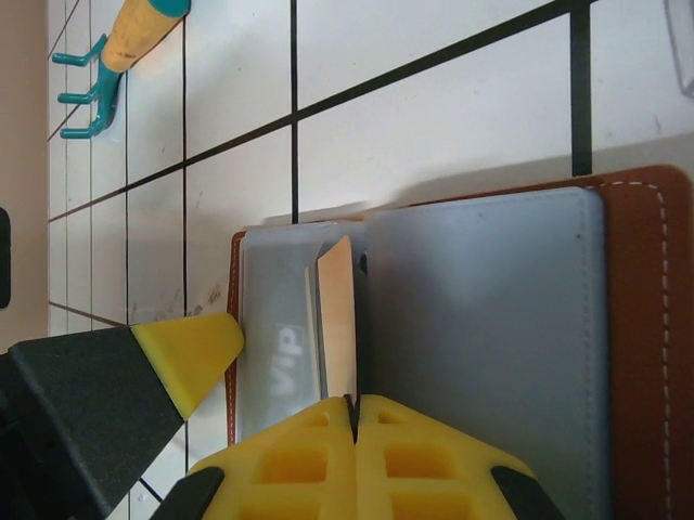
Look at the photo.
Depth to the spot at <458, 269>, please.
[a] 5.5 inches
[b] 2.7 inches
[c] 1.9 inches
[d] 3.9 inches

d

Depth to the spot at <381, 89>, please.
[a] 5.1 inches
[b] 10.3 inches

a

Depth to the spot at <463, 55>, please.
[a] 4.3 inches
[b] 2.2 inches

a

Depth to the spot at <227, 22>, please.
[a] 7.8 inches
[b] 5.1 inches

a

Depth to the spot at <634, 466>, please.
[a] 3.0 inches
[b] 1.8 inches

a

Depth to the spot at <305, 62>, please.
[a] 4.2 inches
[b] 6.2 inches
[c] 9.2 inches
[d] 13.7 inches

b

